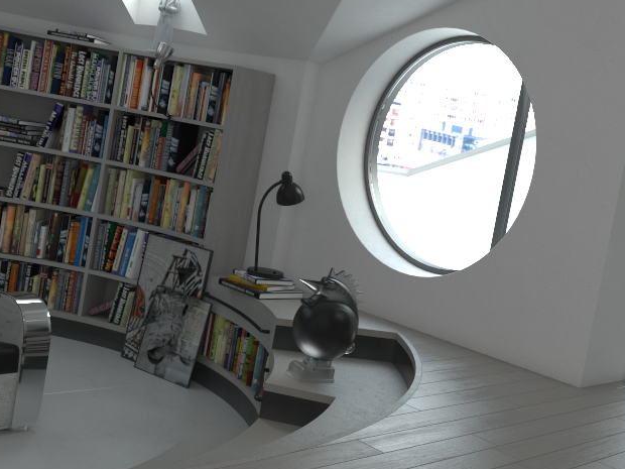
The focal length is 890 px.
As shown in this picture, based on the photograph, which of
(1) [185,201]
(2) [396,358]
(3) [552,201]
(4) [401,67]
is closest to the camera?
(3) [552,201]

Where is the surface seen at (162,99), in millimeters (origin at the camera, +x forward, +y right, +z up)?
(6108, -1009, 916)

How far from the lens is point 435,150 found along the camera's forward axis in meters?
35.3

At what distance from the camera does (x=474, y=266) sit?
494 centimetres

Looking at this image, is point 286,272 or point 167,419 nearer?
point 167,419

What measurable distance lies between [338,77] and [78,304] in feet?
8.01

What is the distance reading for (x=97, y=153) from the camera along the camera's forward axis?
20.8ft

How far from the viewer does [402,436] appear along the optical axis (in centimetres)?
327

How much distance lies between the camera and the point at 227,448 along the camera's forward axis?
385cm

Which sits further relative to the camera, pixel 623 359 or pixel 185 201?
pixel 185 201

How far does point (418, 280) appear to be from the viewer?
205 inches

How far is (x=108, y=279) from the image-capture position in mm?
6645

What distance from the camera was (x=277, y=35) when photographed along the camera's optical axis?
18.7 feet

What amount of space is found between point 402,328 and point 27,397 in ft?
6.73

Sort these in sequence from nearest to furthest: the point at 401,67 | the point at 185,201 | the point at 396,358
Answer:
the point at 396,358, the point at 401,67, the point at 185,201

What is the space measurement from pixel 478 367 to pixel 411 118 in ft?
103

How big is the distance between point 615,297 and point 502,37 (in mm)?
1540

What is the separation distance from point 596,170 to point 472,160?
2077 cm

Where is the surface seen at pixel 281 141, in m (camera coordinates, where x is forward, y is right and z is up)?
(5.91, -0.20, 0.61)

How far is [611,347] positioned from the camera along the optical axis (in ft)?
15.2

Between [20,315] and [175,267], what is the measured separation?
5.13 ft

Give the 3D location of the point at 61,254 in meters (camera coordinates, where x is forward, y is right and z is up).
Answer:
(6.39, -1.74, -0.14)

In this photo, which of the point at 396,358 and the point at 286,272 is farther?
the point at 286,272
